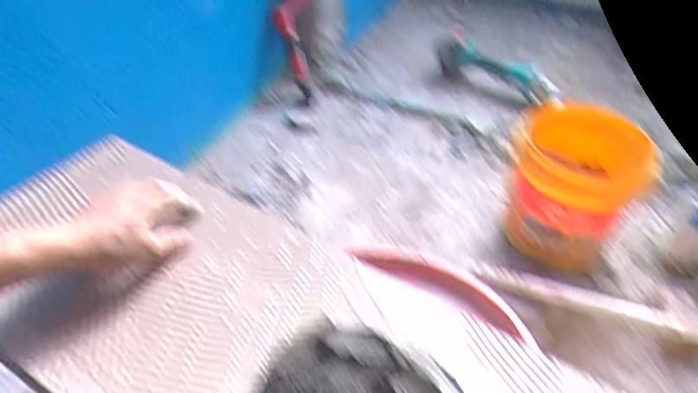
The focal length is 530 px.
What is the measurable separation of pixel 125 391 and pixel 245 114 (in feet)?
3.305

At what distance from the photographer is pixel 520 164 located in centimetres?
103.9

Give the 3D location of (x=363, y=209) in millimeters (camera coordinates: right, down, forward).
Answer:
(32, 30, 1195)

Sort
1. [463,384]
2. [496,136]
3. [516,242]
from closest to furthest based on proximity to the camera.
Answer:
[463,384]
[516,242]
[496,136]

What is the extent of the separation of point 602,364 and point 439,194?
1.505 feet

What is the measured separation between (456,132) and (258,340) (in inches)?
40.37

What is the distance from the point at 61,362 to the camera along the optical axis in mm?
456

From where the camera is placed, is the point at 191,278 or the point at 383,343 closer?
the point at 383,343

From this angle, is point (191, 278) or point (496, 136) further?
point (496, 136)

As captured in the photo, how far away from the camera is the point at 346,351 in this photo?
42.2 centimetres

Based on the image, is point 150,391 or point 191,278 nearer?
point 150,391

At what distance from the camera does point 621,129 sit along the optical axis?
1.023 meters

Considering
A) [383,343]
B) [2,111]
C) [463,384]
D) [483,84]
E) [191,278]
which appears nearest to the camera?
[383,343]

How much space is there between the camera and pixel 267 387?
44.5cm

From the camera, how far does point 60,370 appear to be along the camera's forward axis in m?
0.455

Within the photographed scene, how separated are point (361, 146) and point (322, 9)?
37.2 cm

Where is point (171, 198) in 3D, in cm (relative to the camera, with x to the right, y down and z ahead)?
(-19.0, 0.2, 56.4)

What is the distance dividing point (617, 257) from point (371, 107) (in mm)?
770

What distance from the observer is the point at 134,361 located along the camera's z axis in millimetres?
466

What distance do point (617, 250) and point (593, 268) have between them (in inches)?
3.77

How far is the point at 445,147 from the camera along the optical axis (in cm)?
139.2

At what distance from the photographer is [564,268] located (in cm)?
103.7

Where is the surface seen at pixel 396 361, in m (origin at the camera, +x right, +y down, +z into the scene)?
(0.036, 0.127, 0.405)
